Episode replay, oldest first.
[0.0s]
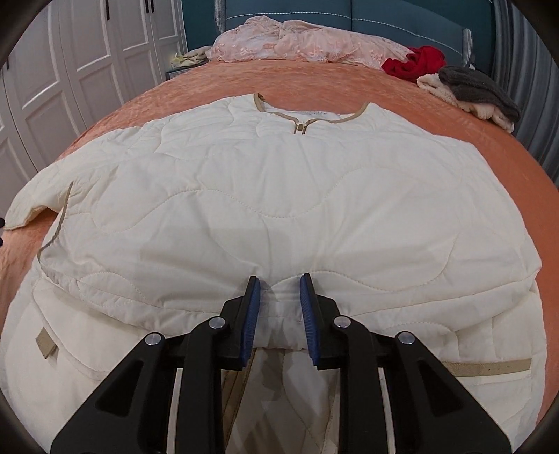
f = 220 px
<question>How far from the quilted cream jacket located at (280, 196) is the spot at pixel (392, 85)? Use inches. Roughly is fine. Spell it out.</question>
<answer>Twenty-nine inches</answer>
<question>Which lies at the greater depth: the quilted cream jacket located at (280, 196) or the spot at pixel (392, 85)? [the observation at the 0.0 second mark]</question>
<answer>The spot at pixel (392, 85)</answer>
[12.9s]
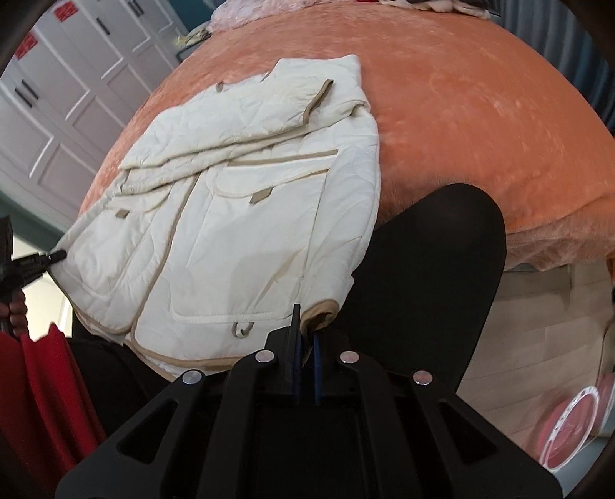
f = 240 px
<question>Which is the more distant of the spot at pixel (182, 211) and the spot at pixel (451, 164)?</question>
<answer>The spot at pixel (182, 211)</answer>
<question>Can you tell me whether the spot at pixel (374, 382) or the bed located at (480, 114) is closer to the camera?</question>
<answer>The spot at pixel (374, 382)</answer>
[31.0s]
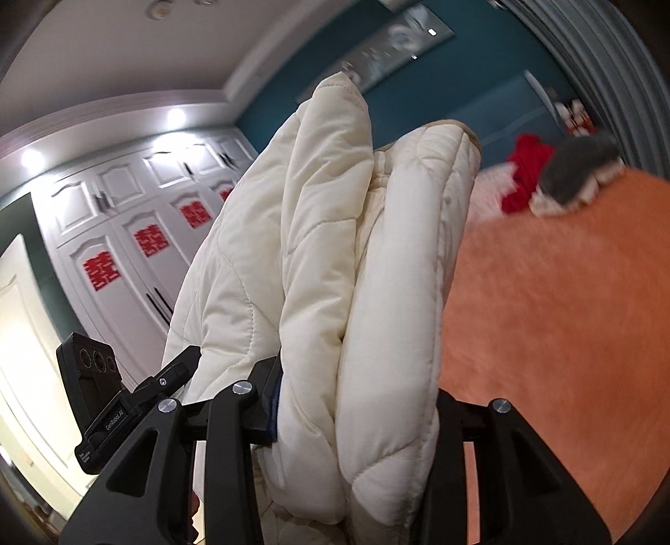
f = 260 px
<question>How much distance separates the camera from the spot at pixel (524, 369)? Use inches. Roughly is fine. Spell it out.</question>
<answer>Seventeen inches</answer>
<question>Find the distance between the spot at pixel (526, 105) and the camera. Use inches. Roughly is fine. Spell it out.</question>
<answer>Forty-three inches</answer>
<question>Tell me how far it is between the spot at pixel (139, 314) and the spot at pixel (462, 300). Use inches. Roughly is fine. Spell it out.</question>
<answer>Sixty inches</answer>
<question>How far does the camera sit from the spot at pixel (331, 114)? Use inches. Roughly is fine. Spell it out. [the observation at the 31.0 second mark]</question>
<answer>Five inches</answer>
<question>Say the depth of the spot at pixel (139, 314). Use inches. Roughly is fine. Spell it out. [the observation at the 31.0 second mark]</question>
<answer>Forty-two inches</answer>
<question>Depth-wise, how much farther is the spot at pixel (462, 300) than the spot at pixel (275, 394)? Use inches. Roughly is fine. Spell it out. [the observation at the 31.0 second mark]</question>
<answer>Thirty inches</answer>
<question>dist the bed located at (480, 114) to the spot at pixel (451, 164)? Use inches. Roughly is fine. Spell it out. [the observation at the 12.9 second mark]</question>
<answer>Six inches</answer>
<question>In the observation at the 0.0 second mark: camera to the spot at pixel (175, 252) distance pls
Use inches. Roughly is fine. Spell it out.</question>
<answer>Five inches</answer>
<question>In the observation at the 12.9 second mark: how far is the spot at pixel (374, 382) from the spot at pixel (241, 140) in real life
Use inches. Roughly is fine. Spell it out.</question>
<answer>Twelve inches</answer>
